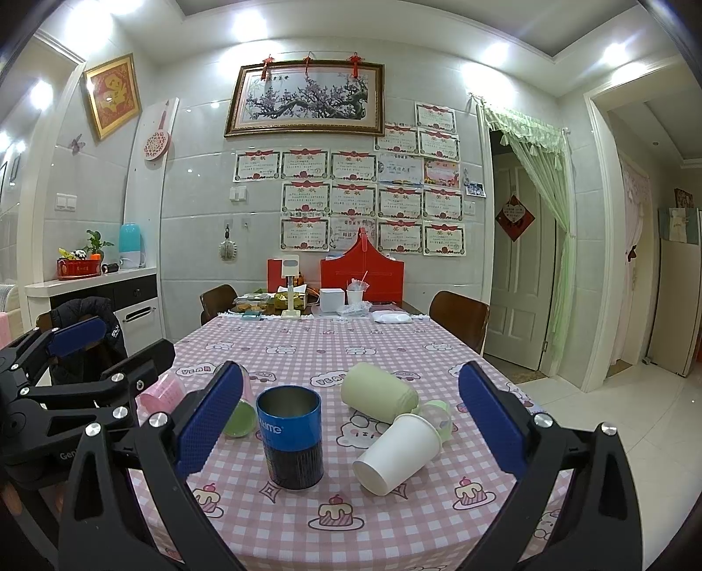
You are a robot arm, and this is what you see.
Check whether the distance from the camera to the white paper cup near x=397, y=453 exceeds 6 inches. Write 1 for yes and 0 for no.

1

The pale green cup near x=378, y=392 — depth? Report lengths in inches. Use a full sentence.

The depth at the pale green cup near x=378, y=392 is 14.5 inches.

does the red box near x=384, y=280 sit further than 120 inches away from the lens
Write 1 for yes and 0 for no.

0

